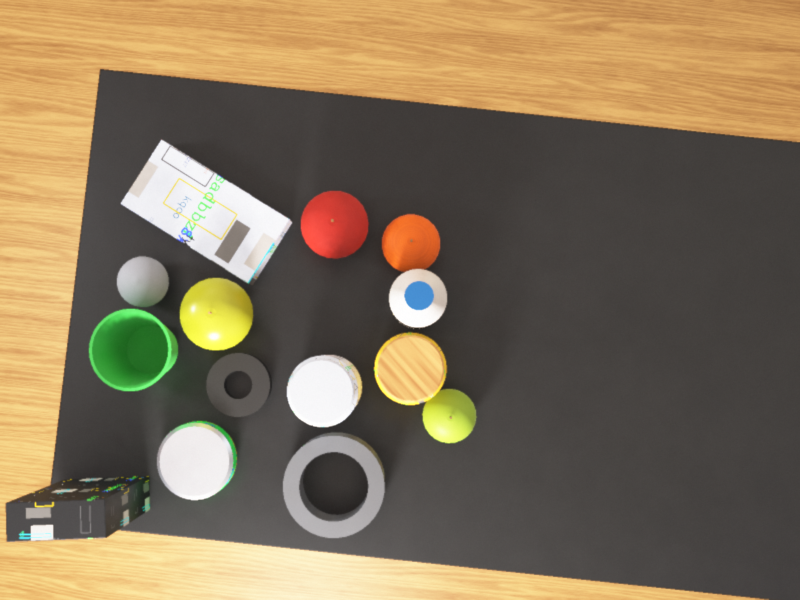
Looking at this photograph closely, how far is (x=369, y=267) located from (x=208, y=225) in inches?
7.41

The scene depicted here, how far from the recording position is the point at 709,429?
3.986ft

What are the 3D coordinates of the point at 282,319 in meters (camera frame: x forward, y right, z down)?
(1.220, -0.135, 0.022)

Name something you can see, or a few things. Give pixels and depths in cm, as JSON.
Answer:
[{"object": "bottle", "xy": [417, 298], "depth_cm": 107.1}, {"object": "ball", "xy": [142, 281], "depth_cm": 116.6}]

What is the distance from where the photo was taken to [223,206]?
1192mm

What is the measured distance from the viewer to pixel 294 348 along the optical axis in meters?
1.22

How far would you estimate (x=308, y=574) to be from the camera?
1.95 metres

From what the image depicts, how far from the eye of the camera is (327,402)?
108.2cm

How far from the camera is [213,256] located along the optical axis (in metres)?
1.19

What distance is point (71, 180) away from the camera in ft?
6.49

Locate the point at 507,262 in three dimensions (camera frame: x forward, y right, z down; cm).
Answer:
(122.3, 12.4, -4.3)

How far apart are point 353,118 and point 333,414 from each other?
0.36m

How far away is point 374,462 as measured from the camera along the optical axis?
1165mm

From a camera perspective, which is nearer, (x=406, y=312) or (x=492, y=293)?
(x=406, y=312)

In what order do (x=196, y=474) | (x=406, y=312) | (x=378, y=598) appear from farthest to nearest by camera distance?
(x=378, y=598) → (x=196, y=474) → (x=406, y=312)

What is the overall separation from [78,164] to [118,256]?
2.722 feet

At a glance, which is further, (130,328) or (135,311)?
(130,328)

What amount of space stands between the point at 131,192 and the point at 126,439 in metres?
0.28
